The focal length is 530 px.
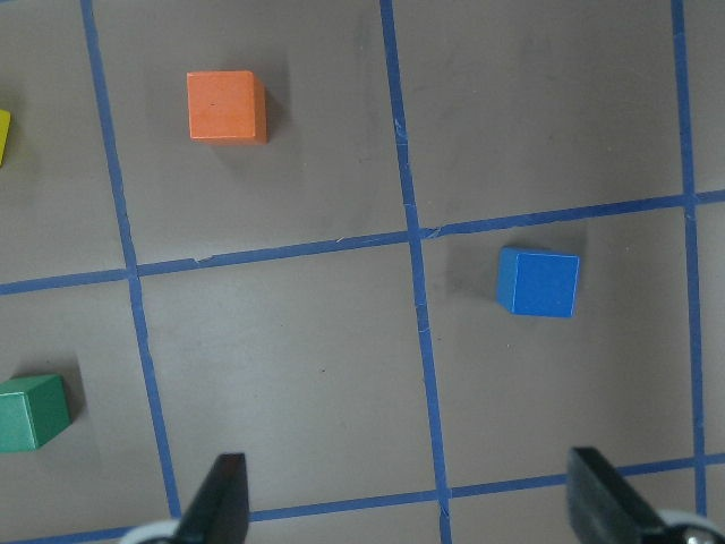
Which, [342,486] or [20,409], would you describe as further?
[342,486]

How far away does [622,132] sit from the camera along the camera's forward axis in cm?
43.6

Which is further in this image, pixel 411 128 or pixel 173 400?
pixel 173 400

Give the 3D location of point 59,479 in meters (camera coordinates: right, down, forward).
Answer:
(-0.278, 0.189, 0.476)

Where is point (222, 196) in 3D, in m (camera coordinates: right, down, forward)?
(-0.120, -0.064, 0.444)

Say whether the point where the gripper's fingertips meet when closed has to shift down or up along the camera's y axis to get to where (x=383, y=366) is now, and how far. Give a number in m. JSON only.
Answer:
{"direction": "down", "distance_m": 0.025}

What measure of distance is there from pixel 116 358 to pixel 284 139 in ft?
0.791

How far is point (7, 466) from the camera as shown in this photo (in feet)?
1.558

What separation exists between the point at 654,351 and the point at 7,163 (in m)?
0.577

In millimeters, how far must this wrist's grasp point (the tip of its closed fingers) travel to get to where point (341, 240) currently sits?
302

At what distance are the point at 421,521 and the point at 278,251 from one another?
27.9 centimetres

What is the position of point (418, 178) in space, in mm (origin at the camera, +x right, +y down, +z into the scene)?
(45, -78, 441)

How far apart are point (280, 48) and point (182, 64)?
0.081 m

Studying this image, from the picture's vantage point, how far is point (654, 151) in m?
0.438

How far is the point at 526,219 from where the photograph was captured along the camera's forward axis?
0.446 metres

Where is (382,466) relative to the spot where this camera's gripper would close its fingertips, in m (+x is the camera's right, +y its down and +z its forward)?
(0.004, 0.117, 0.315)

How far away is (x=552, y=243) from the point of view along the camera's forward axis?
448 millimetres

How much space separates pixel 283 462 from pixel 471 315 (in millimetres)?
214

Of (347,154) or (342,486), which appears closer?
(347,154)

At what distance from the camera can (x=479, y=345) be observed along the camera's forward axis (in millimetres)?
460

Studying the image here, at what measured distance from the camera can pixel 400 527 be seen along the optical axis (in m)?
0.483

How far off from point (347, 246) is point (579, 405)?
0.249 meters

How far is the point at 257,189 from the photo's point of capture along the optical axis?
44.3 cm

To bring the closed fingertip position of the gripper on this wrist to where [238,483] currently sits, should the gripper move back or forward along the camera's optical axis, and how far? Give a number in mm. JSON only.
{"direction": "back", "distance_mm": 24}

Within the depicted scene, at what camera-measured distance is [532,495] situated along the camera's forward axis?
0.479 meters
